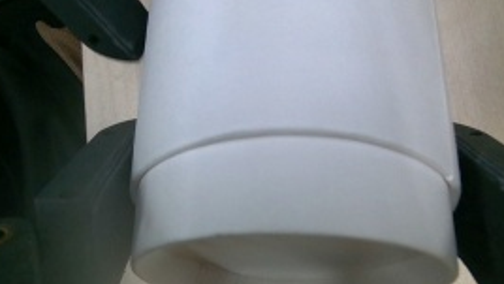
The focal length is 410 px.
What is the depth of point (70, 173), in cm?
6.8
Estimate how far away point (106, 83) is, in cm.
19.6
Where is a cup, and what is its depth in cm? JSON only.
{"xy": [294, 83], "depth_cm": 5.8}
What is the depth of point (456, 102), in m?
0.159
